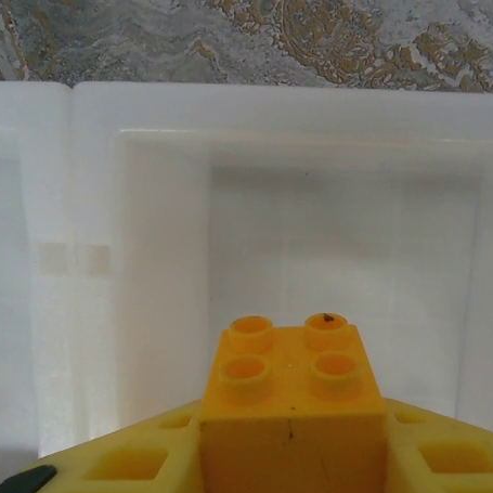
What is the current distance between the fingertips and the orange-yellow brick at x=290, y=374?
~1.7 cm
